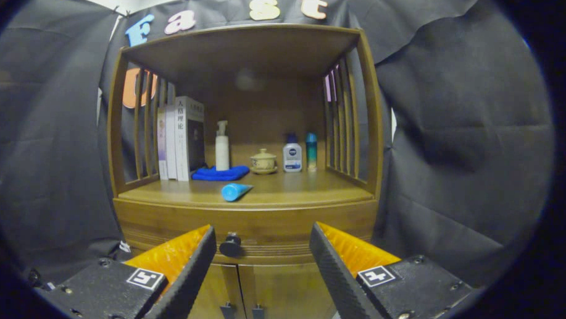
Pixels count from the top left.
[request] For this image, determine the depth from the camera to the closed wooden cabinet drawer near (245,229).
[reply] ~32.7 centimetres
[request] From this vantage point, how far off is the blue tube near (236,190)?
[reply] ~34.0 centimetres
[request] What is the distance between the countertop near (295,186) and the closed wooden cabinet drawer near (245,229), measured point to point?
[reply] ~17.8 centimetres
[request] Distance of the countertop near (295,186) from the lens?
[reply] ~46.3 centimetres
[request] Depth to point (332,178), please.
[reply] ~52.2 centimetres
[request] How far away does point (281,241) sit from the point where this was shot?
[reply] ~33.3 centimetres
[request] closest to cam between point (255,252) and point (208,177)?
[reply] Point (255,252)
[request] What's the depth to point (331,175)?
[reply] ~56.9 centimetres
